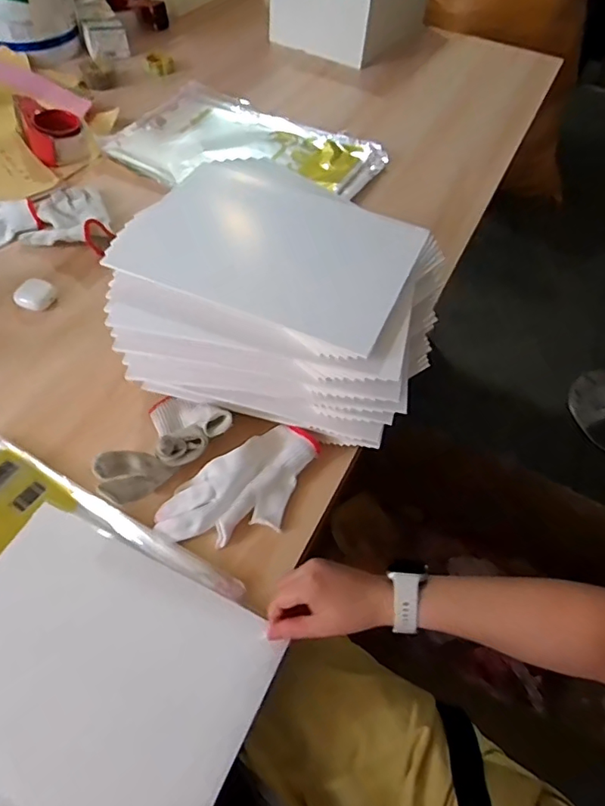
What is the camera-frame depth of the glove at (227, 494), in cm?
55.9
